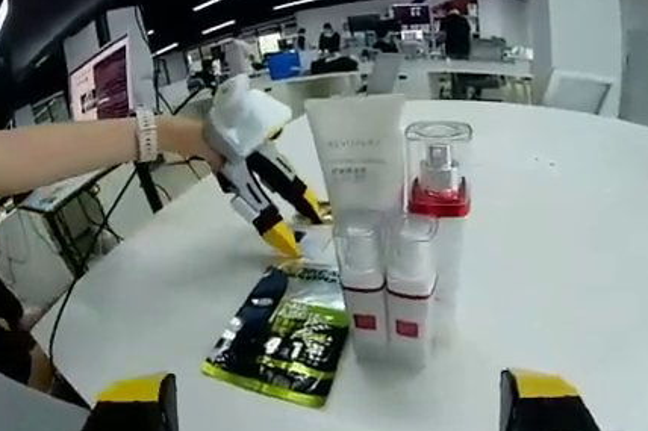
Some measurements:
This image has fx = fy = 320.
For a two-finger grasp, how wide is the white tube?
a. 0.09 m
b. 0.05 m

b

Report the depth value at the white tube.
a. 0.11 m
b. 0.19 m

b

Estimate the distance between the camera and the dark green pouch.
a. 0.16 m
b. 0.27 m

b

